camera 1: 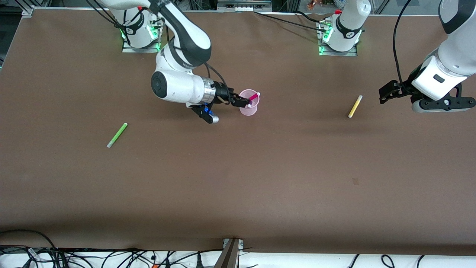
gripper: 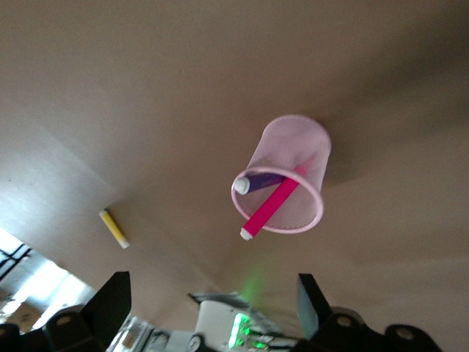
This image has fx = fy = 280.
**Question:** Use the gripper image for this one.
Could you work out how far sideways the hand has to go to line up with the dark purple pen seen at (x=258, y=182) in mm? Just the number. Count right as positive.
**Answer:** +31

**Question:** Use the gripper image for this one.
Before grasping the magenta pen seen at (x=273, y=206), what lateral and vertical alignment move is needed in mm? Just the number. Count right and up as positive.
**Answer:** (+45, +23)

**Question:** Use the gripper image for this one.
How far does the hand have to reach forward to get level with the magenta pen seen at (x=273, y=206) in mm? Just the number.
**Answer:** 95

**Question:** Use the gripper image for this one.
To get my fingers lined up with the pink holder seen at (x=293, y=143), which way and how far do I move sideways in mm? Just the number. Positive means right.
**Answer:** +70

